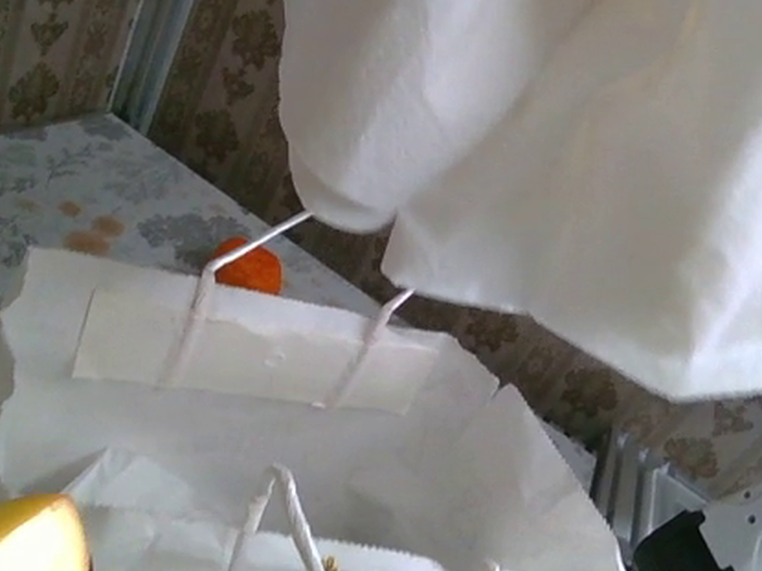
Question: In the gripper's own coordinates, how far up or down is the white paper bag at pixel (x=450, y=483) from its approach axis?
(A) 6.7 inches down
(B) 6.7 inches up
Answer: A

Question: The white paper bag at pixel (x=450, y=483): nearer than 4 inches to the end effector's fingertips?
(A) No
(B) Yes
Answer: A

